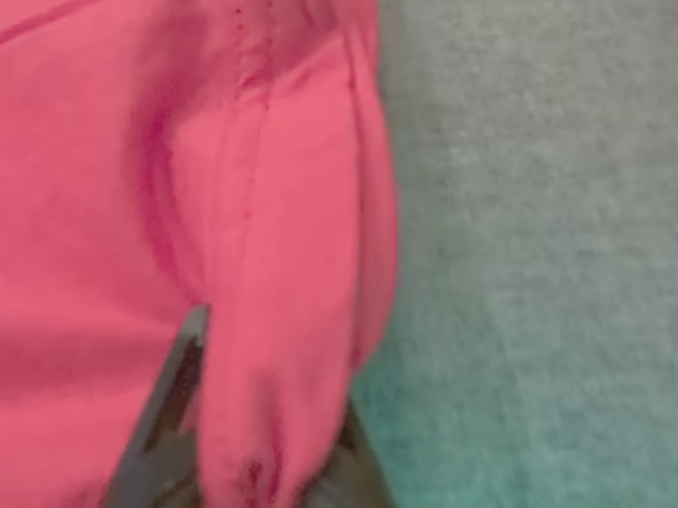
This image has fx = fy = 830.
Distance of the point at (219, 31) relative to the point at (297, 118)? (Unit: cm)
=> 2.6cm
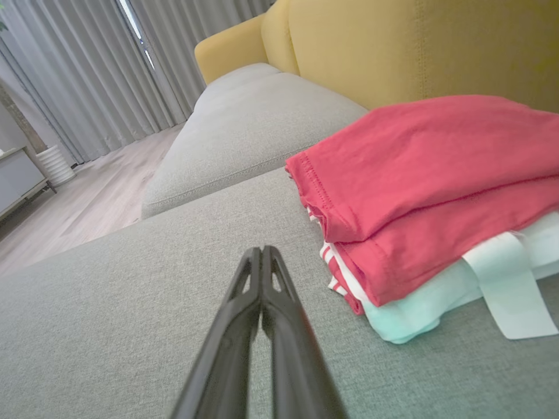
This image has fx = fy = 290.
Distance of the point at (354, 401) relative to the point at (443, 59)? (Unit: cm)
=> 53.6cm
